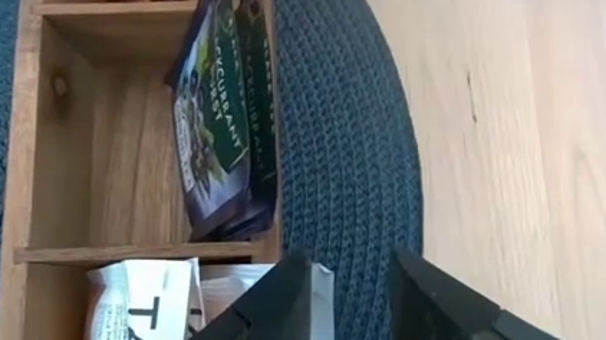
remaining gripper advance to the wooden tray located at [28, 162] (meters)? Digits only.
=> 0.037
Vertically, in the gripper's view, how far is the wooden tray located at [28, 162] from the jaws' center line (meters)?
=> 0.019 up
How far is the wooden tray located at [28, 162] displaced sideways from the gripper fingers (meters)?
=> 0.092 left
